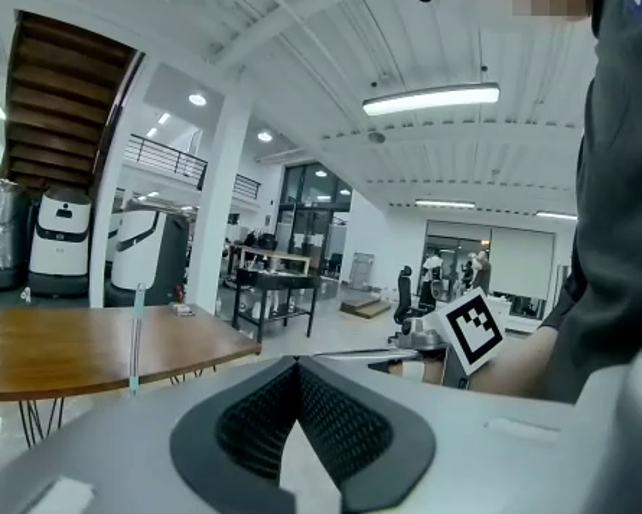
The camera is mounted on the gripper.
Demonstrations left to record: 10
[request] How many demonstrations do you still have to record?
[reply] 10 demonstrations
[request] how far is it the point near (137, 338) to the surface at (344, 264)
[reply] ~17.2 ft
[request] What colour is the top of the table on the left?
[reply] Brown
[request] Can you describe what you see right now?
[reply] I see a bright, white-ceilinged workspace past my dark gripper fingers, with tables, an office chair, large white-and-black machines by a staircase, and a person close by on the right.
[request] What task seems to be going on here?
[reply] It isn't clear, but someone seems to be handling a device with a black-and-white square marker near my gripper.
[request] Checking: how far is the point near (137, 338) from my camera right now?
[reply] ~1.4 ft
